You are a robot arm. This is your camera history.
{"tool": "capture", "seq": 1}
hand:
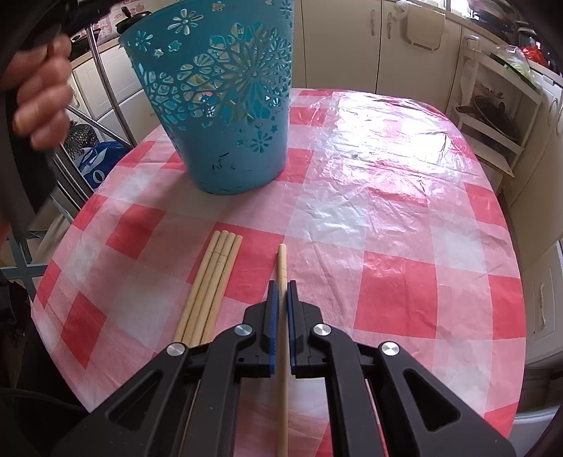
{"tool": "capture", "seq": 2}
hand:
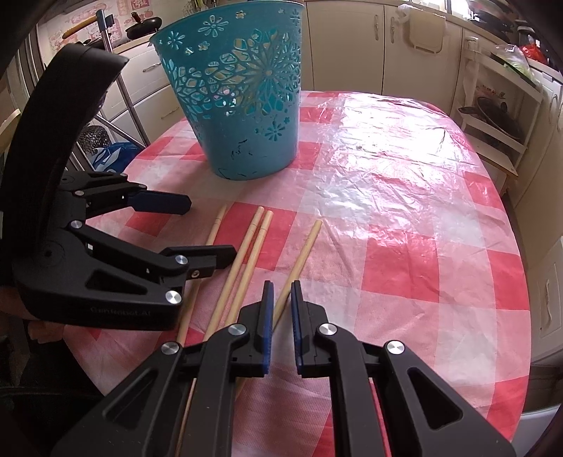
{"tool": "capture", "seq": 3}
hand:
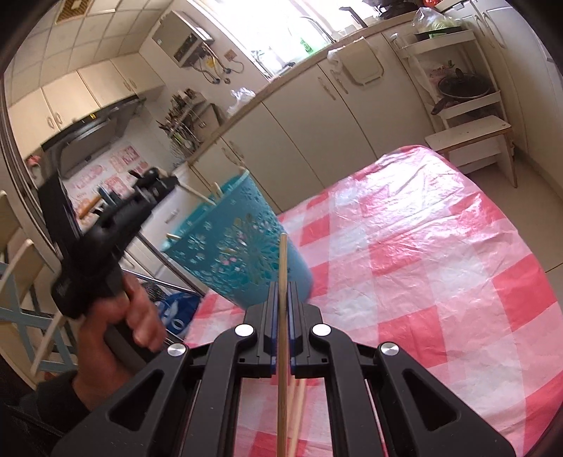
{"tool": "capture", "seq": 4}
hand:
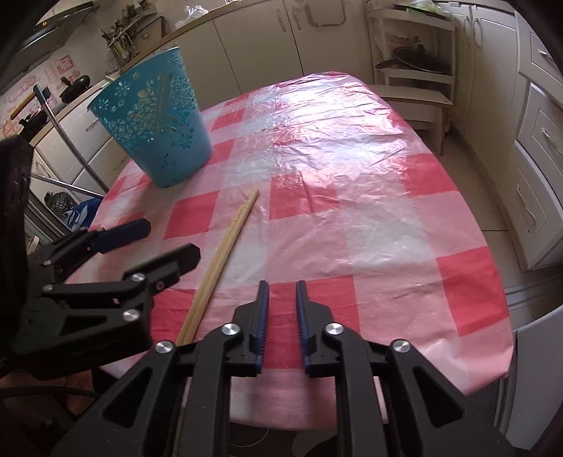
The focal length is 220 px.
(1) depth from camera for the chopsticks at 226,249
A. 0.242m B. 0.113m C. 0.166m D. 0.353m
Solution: C. 0.166m
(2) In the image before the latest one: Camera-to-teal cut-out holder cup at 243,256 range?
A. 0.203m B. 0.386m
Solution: A. 0.203m
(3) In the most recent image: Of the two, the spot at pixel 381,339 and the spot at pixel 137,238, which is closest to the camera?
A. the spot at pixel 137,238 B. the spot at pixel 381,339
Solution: B. the spot at pixel 381,339
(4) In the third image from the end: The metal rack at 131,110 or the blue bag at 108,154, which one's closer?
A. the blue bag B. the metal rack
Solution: B. the metal rack
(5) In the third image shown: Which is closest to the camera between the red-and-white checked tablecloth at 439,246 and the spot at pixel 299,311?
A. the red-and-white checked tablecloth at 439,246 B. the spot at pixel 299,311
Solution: B. the spot at pixel 299,311
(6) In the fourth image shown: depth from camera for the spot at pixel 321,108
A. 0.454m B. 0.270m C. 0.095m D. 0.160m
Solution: B. 0.270m
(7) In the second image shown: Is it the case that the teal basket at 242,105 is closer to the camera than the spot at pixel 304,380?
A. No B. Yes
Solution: A. No
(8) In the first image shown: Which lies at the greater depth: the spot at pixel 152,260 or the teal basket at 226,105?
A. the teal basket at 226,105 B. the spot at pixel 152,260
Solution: B. the spot at pixel 152,260
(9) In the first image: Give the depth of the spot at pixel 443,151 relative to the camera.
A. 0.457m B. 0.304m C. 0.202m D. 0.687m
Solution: C. 0.202m
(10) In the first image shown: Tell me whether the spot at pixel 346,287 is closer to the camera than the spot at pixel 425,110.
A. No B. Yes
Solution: B. Yes
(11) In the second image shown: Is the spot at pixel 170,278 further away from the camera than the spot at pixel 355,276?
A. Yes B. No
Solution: B. No
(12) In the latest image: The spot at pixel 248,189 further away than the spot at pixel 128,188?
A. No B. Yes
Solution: A. No
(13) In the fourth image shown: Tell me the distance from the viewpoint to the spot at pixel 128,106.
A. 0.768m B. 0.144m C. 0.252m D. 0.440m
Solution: B. 0.144m
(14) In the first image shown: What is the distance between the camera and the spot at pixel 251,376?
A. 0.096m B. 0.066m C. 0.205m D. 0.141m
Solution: B. 0.066m
